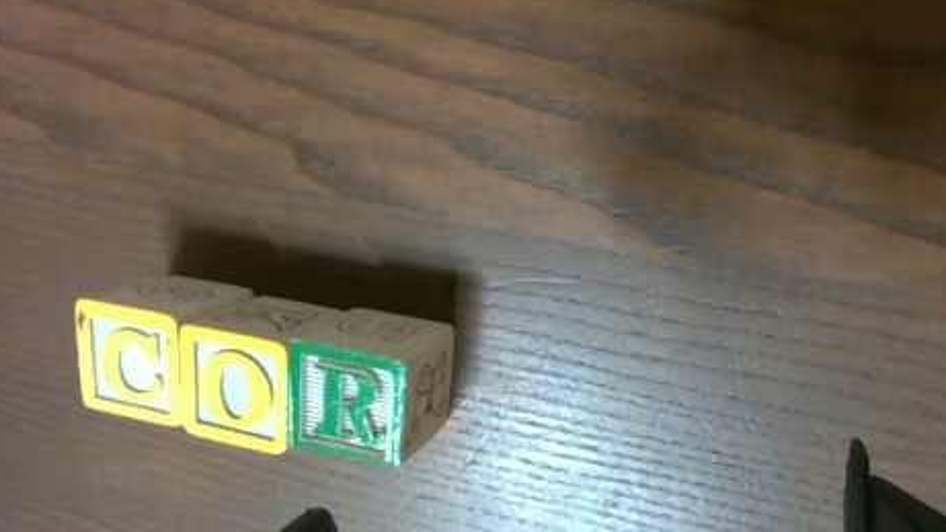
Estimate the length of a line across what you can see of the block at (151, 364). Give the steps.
Physical size ≈ 3.8 cm
Endpoints: (141, 420), (167, 279)
Size in the image = √((167 − 141)² + (420 − 279)²) = 143 px
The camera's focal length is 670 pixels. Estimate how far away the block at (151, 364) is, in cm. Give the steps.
Distance from the camera = focal length × physical size / size in the image = 670 × 3.8 / 143 = 17.8 cm
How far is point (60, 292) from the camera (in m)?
0.20
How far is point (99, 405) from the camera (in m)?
0.17
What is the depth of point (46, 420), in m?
0.22
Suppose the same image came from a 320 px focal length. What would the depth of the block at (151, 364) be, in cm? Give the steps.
Distance from the camera = focal length × physical size / size in the image = 320 × 3.8 / 143 = 8.5 cm
